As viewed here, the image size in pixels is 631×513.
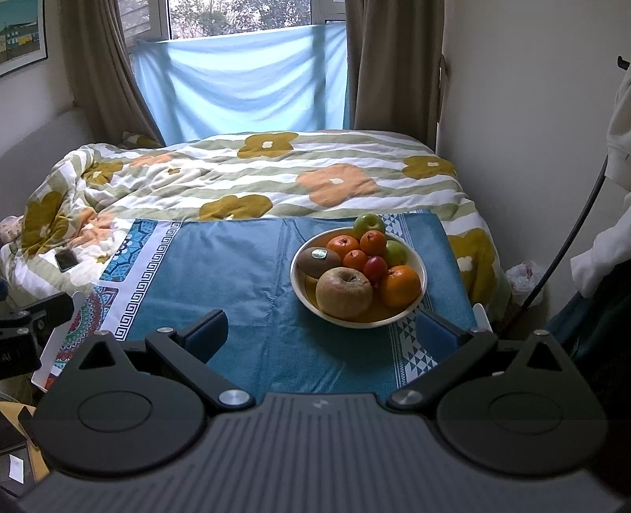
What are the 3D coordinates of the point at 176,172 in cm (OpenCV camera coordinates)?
(-61.4, -30.1, 114.3)

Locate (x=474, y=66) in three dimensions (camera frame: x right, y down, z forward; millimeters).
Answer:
(673, -763, 975)

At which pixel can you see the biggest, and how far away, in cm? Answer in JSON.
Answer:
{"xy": [344, 294], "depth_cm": 35.0}

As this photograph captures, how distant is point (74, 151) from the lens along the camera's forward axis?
0.938 metres

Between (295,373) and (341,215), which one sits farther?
(341,215)

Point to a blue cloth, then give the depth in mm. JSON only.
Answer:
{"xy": [237, 268], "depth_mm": 477}

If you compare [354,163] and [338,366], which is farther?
[354,163]

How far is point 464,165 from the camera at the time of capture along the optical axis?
1.237m

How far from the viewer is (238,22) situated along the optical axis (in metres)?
1.275

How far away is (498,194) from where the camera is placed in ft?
3.267

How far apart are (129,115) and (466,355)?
202.9cm

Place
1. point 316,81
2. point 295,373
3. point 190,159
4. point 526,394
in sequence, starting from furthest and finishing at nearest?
point 316,81, point 190,159, point 295,373, point 526,394

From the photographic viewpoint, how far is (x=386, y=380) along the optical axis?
323 millimetres

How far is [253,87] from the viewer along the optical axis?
1.520 m

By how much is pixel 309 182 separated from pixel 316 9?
1.089 m

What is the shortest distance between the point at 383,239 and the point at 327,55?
1463mm

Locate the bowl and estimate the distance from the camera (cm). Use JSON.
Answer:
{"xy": [420, 263], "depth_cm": 42.8}

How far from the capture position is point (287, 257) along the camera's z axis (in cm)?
49.6

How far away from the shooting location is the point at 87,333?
35.5 centimetres

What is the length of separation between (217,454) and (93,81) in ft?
6.749

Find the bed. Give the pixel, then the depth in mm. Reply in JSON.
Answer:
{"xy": [276, 177], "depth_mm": 1075}
